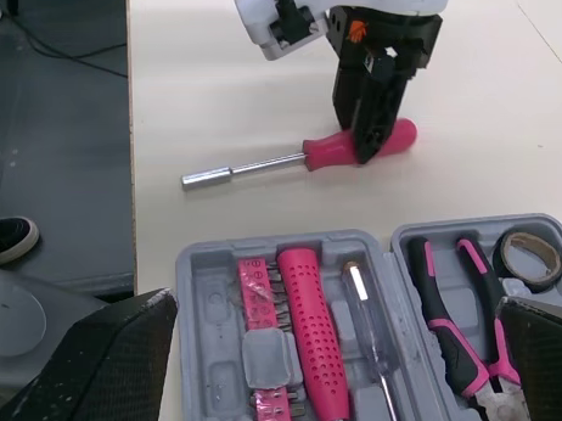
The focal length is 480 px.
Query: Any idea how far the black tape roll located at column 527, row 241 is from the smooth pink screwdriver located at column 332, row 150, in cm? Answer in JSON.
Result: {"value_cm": 14.6}
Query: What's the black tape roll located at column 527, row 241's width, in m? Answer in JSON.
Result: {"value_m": 0.043}
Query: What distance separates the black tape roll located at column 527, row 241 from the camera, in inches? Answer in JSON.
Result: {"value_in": 12.2}
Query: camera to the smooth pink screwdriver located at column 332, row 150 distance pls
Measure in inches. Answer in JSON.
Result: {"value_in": 13.4}
